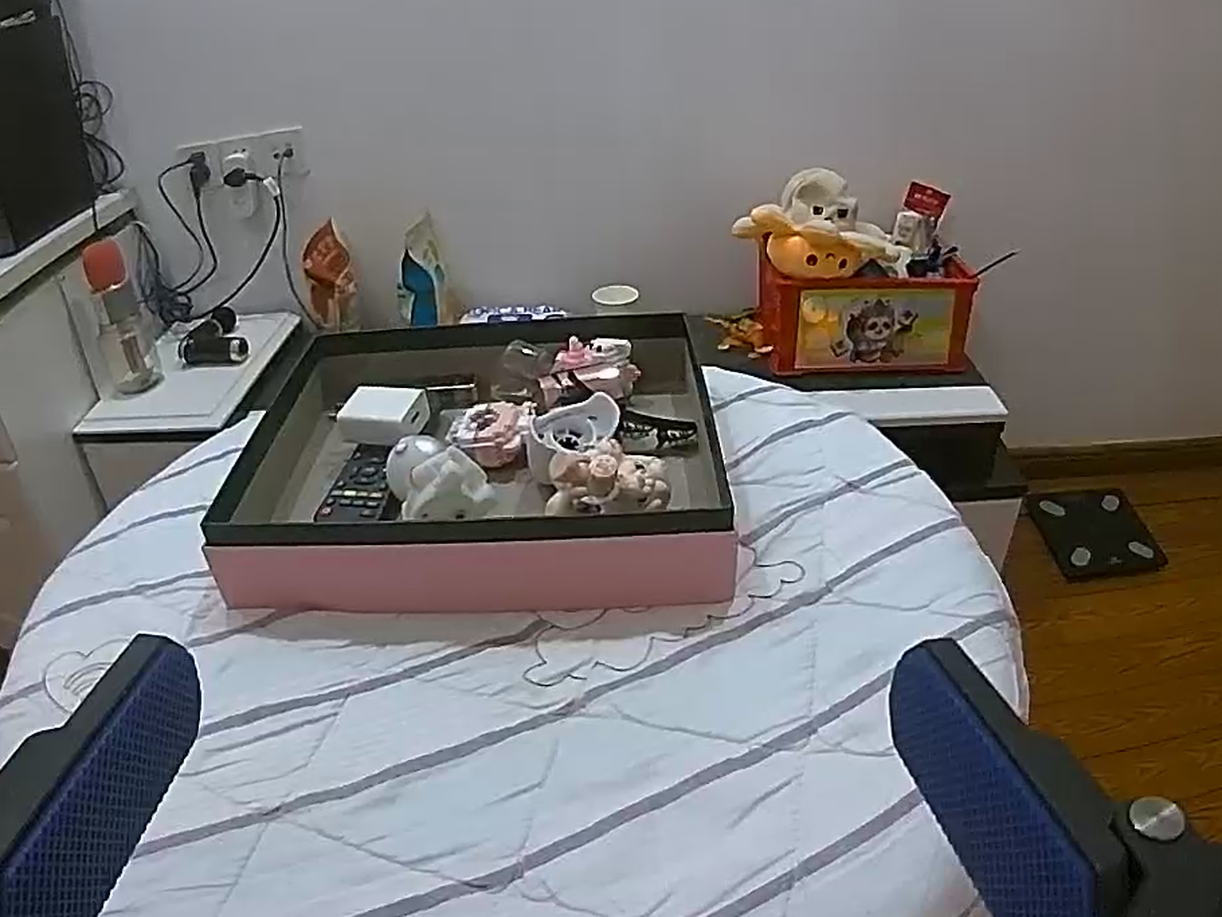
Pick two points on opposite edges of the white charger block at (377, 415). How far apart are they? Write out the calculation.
Actual span: about 6.0 cm
Opposite edges: (337, 413), (428, 418)
Span in pixels = sqrt((428 - 337)^2 + (418 - 413)^2) = 91 px
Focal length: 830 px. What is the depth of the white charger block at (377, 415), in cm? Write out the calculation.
Depth = focal length * actual span / span in pixels = 830 * 6.0 / 91 = 54.7 cm
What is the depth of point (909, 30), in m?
1.164
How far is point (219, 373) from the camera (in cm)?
131.6
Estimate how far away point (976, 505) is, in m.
1.140
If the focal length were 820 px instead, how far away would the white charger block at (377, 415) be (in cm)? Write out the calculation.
Depth = focal length * actual span / span in pixels = 820 * 6.0 / 91 = 54.1 cm
